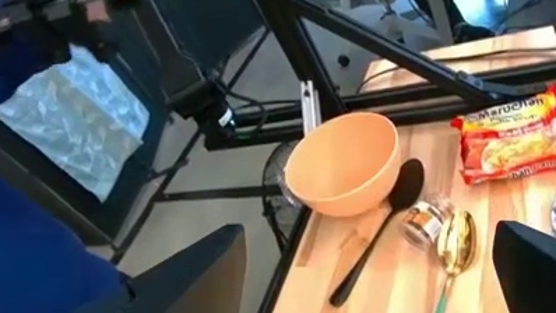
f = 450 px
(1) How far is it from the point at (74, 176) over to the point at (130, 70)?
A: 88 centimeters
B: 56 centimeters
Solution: A: 88 centimeters
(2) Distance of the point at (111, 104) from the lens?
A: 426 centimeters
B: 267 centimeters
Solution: B: 267 centimeters
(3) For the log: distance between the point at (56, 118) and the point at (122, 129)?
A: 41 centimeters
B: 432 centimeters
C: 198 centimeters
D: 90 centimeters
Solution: A: 41 centimeters
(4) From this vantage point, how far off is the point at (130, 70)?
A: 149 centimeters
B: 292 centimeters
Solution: B: 292 centimeters
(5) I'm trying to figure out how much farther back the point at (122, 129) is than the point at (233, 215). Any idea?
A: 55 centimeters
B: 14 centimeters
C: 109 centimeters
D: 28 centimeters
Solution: A: 55 centimeters
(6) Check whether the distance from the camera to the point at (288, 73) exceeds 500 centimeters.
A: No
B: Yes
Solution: A: No
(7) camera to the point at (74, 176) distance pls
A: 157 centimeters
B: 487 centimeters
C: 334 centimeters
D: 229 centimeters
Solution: D: 229 centimeters
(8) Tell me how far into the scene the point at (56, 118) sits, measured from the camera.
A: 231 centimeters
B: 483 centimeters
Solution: A: 231 centimeters
